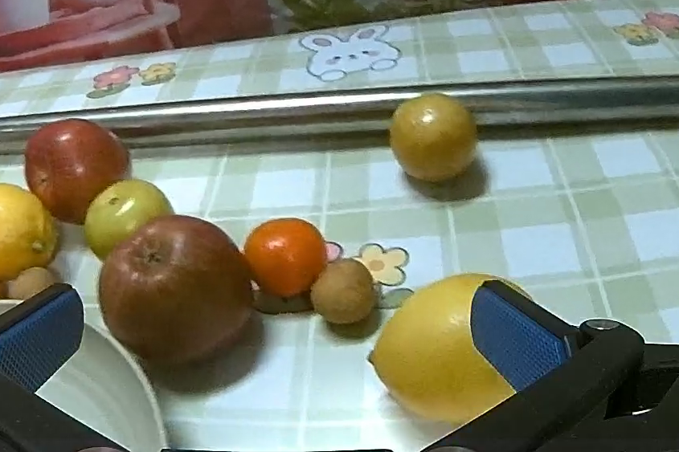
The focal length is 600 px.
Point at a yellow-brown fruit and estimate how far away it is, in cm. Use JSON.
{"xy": [431, 137], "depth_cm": 29.7}
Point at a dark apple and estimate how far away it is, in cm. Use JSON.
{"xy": [177, 288], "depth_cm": 22.9}
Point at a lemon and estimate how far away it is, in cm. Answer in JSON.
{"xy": [437, 348], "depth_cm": 18.6}
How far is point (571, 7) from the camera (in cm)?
46.6
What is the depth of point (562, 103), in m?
0.321
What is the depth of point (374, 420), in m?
0.216
